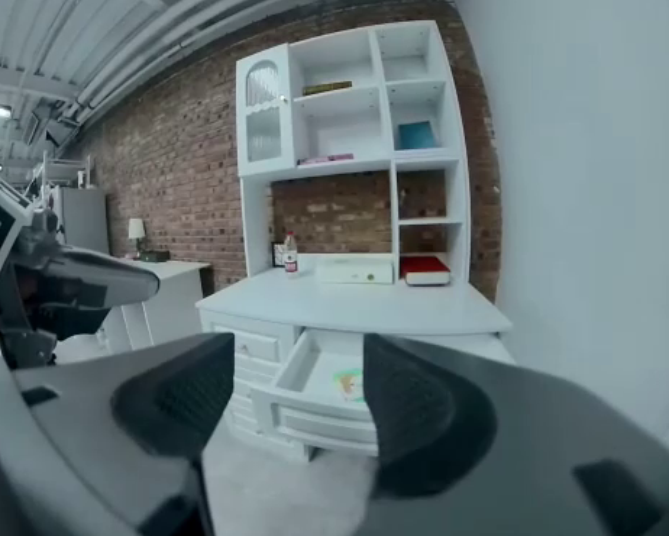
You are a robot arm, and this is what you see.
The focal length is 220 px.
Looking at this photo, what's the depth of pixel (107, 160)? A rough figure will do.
1.5 metres
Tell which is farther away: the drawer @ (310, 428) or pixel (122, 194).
pixel (122, 194)
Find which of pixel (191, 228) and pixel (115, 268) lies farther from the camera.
pixel (191, 228)
